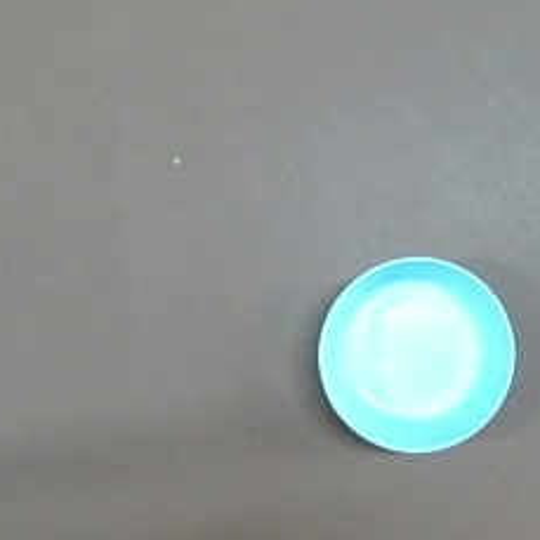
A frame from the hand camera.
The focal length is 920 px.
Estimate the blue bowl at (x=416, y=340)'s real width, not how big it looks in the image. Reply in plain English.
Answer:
Maybe 12.1 cm.
